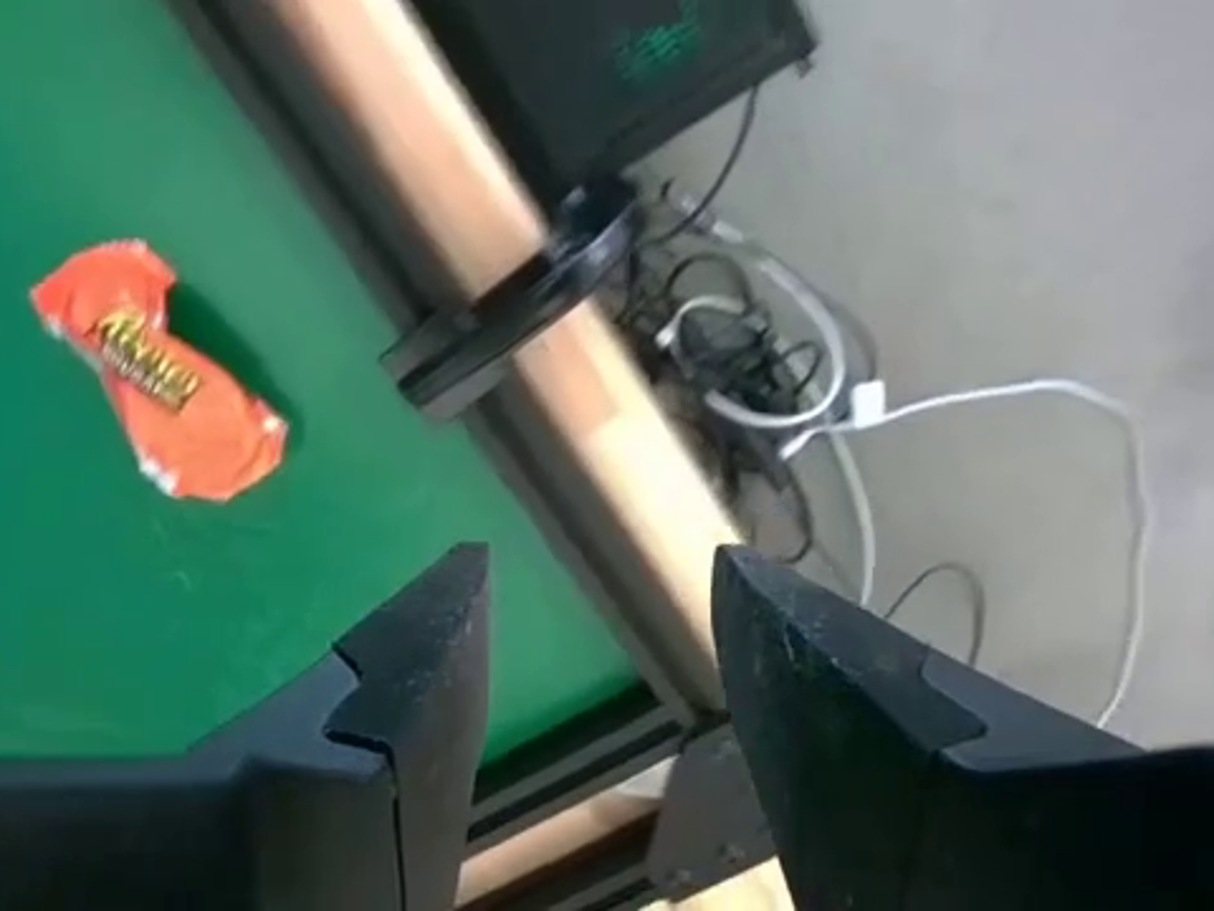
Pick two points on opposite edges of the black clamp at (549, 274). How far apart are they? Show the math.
Actual size ≈ 7.7 cm
Endpoints: (408, 396), (635, 202)
Apparent size = √((635 − 408)² + (396 − 202)²) = 299 px
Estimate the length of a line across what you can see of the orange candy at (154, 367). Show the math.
Actual size ≈ 7.6 cm
Endpoints: (73, 259), (244, 488)
Apparent size = √((244 − 73)² + (488 − 259)²) = 286 px
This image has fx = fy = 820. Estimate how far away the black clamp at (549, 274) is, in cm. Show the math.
Depth = focal length × actual size ÷ apparent size = 820 × 7.7 ÷ 299 = 21.1 cm
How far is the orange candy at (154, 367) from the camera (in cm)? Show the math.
Depth = focal length × actual size ÷ apparent size = 820 × 7.6 ÷ 286 = 21.8 cm
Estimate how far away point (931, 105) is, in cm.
98.0
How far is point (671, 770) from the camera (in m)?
0.27
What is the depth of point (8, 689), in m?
0.28
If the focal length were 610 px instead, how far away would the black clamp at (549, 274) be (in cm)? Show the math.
Depth = focal length × actual size ÷ apparent size = 610 × 7.7 ÷ 299 = 15.7 cm
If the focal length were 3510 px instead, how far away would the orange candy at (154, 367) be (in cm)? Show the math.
Depth = focal length × actual size ÷ apparent size = 3510 × 7.6 ÷ 286 = 93.3 cm
